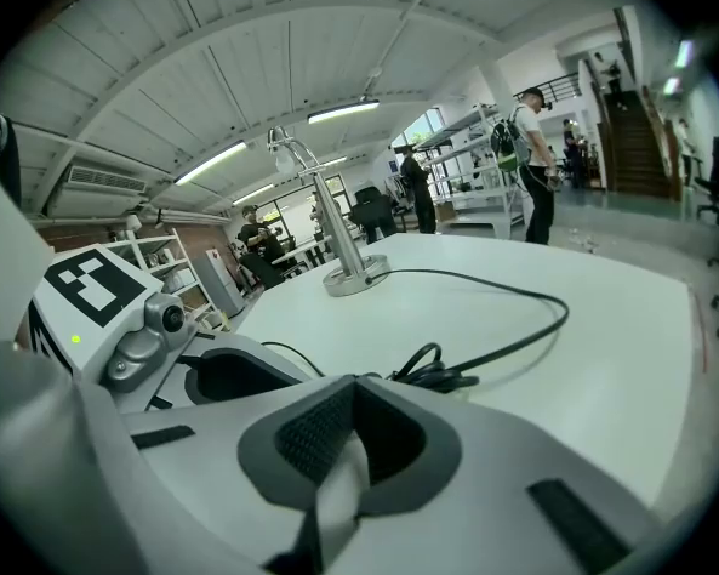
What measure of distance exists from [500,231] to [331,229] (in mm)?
2581

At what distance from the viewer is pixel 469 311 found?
183mm

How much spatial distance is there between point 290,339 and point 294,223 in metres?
5.599

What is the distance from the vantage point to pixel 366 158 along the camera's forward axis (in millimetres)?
4996

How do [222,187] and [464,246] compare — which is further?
[222,187]

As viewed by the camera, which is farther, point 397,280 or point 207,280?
point 207,280

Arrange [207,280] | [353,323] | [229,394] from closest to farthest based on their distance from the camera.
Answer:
[229,394] → [353,323] → [207,280]

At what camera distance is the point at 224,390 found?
0.359 ft

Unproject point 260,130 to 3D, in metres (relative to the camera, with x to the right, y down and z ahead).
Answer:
(-1.526, -2.447, 2.095)

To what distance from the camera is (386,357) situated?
0.175 m

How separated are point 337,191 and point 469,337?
600.0 centimetres

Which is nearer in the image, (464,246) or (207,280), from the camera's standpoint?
(464,246)

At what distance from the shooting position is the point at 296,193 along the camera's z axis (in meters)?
4.994

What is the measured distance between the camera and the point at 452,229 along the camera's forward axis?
11.195ft

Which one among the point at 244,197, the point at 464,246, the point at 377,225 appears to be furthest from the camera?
the point at 244,197

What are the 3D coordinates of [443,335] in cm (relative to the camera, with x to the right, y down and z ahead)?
(8.3, 4.8, 17.1)

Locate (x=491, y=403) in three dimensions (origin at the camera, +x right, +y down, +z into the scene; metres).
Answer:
(0.089, 0.077, 0.095)

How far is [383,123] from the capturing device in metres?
3.574

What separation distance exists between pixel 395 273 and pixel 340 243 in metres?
0.126

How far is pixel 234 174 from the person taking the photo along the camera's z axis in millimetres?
3280

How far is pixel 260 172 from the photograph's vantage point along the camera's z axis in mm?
3906

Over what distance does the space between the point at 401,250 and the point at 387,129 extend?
17.928 feet
